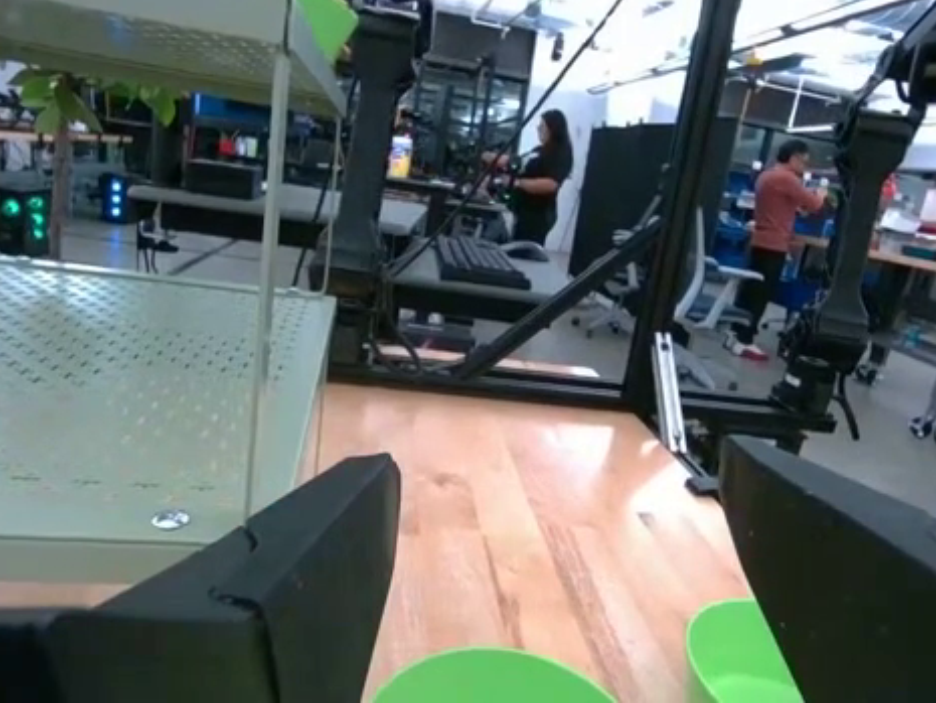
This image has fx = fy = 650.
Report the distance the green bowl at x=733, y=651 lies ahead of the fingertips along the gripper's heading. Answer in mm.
Approx. 193 millimetres
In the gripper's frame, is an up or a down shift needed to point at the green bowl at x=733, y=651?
Down
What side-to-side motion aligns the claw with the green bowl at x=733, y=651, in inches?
Right: 5.0 inches
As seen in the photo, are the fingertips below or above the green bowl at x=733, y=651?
Above
